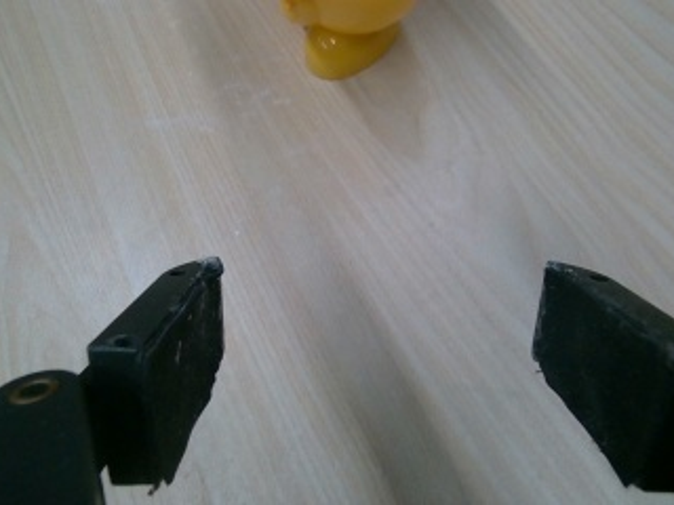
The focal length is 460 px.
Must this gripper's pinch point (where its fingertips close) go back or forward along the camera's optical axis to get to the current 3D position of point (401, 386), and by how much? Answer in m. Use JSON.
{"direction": "forward", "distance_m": 0.047}

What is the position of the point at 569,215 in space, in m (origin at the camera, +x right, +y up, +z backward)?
(0.090, 0.014, -0.176)

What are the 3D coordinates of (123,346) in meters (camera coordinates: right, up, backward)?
(-0.030, -0.013, -0.064)

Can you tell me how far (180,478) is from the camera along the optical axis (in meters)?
0.155

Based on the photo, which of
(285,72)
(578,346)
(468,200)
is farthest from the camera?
(285,72)

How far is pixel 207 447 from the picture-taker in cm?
15.8

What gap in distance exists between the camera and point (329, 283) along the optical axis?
0.571 ft

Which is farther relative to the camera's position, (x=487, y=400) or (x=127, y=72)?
(x=127, y=72)

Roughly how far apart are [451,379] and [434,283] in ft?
0.115

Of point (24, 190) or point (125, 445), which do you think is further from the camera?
point (24, 190)

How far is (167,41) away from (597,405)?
0.766ft

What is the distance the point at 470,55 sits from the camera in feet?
0.676

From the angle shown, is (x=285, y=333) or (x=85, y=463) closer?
(x=85, y=463)

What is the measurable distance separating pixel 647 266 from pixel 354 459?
12.6 centimetres

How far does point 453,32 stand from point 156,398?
0.206m

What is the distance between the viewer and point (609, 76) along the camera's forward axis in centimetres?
19.7

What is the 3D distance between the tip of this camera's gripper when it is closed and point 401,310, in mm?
60

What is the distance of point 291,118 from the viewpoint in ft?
0.661

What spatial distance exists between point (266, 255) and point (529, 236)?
10.1cm

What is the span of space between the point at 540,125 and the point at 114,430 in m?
0.189

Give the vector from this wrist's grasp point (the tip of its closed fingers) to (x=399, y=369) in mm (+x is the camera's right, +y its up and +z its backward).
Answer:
(14, -35, -49)

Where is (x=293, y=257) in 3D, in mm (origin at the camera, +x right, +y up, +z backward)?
(-17, -2, -179)

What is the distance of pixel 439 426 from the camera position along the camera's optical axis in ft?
0.504

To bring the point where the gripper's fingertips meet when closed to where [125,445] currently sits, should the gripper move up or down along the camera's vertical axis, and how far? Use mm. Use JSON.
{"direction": "down", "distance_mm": 22}

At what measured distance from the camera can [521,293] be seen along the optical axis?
16.7 centimetres

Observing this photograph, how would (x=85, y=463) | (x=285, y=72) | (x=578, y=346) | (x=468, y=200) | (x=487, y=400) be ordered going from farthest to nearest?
1. (x=285, y=72)
2. (x=468, y=200)
3. (x=487, y=400)
4. (x=578, y=346)
5. (x=85, y=463)

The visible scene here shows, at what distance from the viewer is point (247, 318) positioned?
0.564 feet
